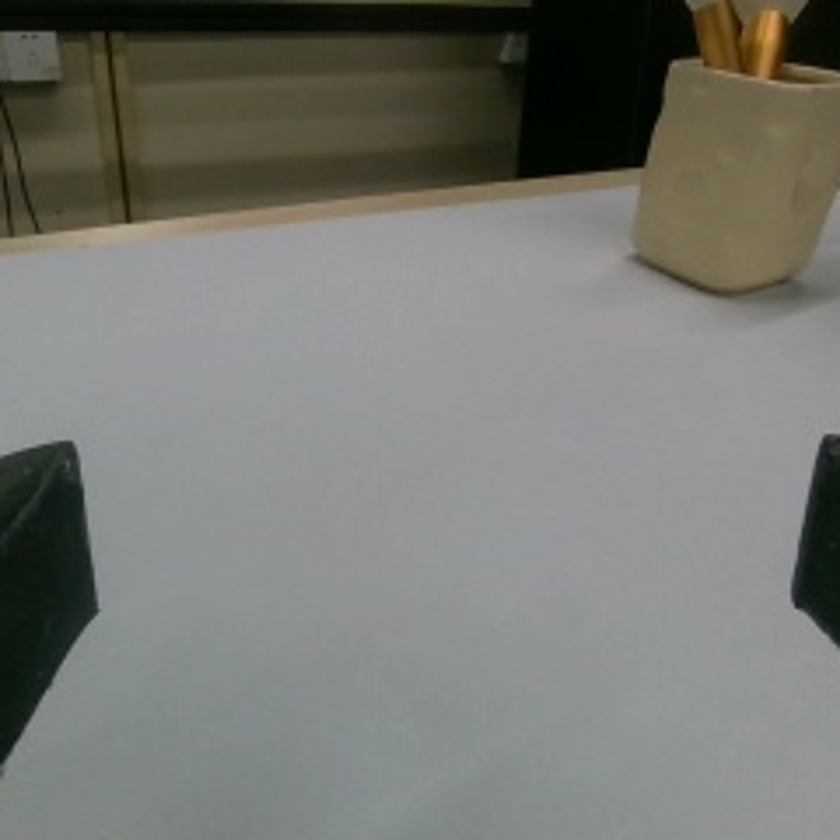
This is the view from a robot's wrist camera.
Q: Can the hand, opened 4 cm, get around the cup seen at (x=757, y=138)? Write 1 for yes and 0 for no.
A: 0
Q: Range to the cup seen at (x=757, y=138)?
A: 364 mm
